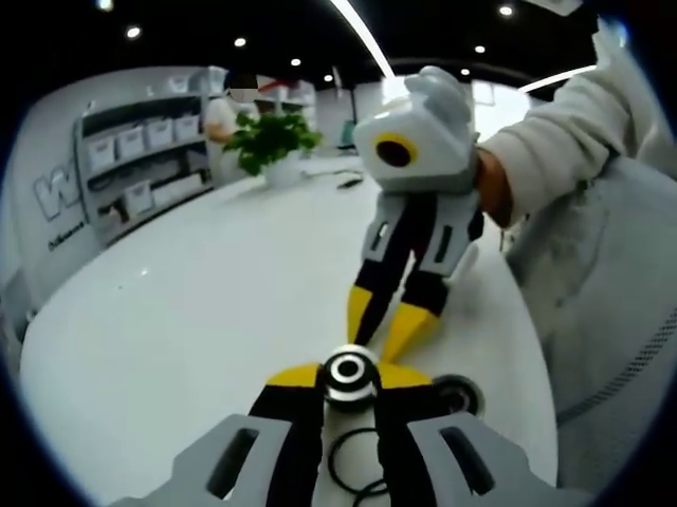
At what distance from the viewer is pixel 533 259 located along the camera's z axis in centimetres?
20.6

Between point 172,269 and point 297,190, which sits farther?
point 297,190

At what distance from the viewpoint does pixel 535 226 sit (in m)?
0.20

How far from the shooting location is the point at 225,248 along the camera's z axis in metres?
0.35

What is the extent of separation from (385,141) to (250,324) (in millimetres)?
185

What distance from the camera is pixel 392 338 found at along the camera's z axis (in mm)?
131

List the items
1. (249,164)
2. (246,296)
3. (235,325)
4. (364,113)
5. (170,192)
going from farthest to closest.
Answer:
1. (364,113)
2. (170,192)
3. (249,164)
4. (246,296)
5. (235,325)

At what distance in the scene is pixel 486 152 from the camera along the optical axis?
0.510 ft

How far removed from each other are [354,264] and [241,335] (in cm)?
14.8

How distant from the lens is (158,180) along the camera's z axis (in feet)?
5.81

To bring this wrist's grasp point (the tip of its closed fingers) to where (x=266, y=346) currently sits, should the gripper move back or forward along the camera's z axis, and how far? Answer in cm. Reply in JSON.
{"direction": "forward", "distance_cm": 5.0}

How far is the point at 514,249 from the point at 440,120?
0.22 metres

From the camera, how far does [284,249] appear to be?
0.32m

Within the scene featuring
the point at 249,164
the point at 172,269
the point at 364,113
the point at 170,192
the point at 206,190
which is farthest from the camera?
the point at 364,113

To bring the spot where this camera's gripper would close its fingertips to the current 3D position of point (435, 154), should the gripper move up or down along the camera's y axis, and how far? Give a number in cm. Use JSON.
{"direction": "up", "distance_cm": 12.0}

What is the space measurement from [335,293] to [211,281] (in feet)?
0.56

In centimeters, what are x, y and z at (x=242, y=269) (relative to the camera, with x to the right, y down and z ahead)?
(-13.4, 1.3, 27.8)

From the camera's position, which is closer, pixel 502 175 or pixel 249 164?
pixel 502 175

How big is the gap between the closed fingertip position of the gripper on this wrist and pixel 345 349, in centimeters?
2.1

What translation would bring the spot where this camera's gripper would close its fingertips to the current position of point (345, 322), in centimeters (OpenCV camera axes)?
(-0.2, -0.6, 6.9)

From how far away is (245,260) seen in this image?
0.30 m

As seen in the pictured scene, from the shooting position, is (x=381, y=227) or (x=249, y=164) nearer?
(x=381, y=227)

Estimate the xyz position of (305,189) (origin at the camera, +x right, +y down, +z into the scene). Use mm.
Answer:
(-122, -224, 683)

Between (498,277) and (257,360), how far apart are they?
0.838 feet

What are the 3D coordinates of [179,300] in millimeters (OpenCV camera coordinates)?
(-208, 51, 226)

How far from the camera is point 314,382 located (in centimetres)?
8.7

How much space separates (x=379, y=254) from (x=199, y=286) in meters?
0.23
